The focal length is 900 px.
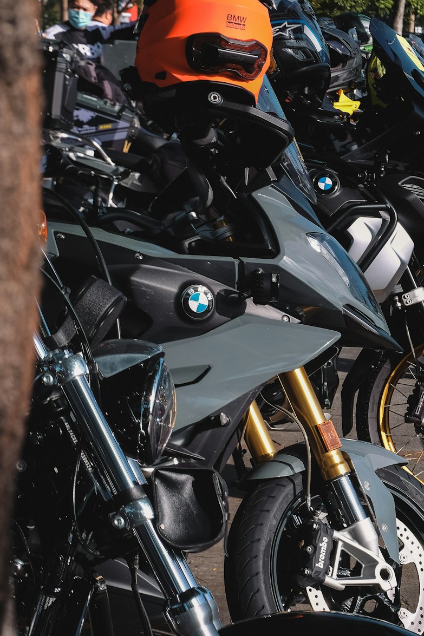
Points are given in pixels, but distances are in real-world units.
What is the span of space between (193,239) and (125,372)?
977 mm

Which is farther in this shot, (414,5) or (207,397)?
(414,5)

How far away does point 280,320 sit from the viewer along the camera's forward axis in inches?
99.1

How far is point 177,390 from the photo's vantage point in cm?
235

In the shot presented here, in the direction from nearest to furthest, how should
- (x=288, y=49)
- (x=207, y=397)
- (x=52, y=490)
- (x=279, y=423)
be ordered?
(x=52, y=490)
(x=207, y=397)
(x=279, y=423)
(x=288, y=49)

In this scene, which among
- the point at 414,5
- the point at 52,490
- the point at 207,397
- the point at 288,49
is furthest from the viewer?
the point at 414,5

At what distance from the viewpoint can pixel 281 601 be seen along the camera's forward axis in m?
2.51

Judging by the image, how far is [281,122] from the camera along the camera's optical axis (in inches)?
101

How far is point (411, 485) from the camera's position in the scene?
8.54 feet

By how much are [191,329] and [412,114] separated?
8.67ft

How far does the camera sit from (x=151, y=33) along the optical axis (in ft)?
8.76

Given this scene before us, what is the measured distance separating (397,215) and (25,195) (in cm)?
359

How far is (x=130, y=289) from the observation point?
2441 mm

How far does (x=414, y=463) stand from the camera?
4.29 meters

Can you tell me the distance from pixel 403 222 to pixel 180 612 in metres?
3.08

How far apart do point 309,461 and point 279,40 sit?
261 centimetres

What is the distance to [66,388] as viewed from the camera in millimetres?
1597

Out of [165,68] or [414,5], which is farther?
[414,5]

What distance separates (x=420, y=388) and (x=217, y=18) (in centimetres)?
189

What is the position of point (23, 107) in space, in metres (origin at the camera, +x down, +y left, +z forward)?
(-0.16, 0.15, 0.70)

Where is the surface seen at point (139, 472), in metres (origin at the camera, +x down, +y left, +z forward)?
(0.28, 0.13, 1.63)

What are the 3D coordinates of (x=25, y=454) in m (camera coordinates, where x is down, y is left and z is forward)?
(0.29, 0.39, 1.90)
